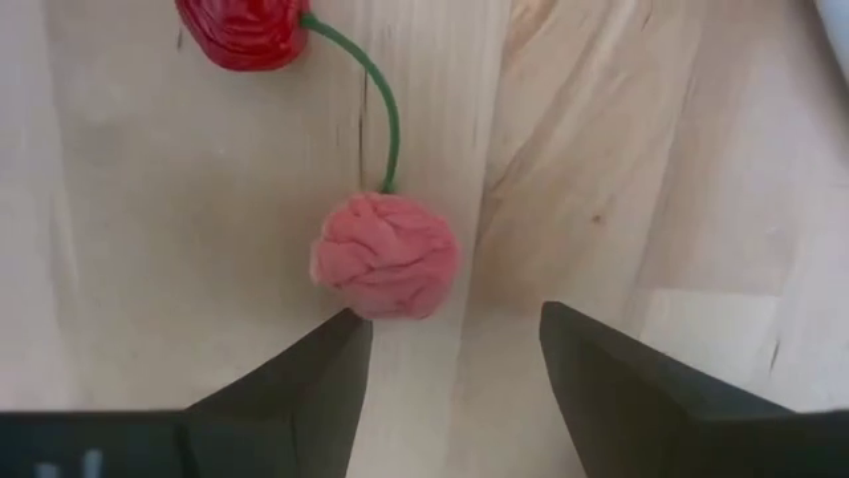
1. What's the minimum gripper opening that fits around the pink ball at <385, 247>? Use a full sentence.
To grasp the pink ball at <385, 247>, the gripper must open about 30mm.
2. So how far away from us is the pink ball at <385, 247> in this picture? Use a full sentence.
The estimated depth of the pink ball at <385, 247> from the camera is 90mm.
